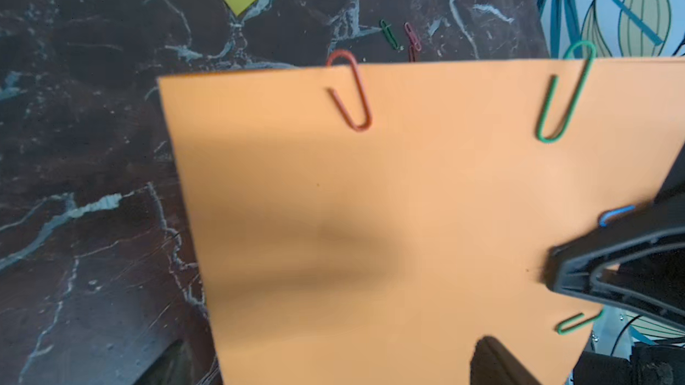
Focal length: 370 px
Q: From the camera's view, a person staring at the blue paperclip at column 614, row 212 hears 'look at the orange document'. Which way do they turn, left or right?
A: left
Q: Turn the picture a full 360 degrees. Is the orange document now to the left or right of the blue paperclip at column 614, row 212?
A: left
